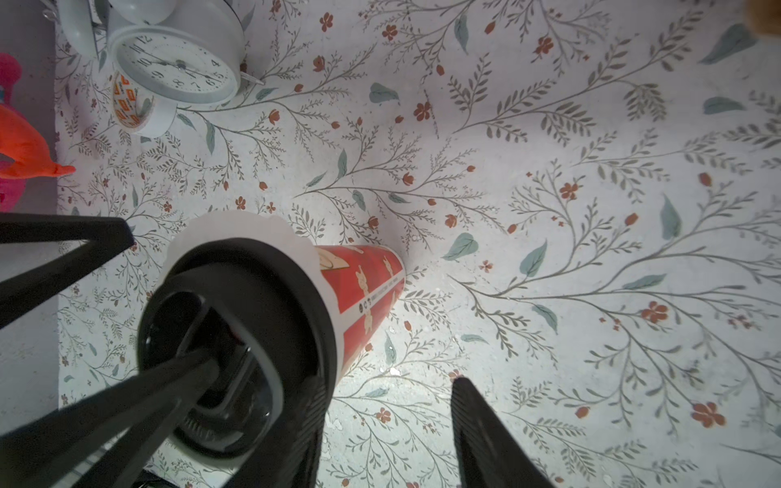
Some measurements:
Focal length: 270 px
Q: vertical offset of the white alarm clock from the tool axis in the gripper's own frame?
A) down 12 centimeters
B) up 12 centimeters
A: B
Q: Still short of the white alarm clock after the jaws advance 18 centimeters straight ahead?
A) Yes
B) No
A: A
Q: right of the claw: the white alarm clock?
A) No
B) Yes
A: A
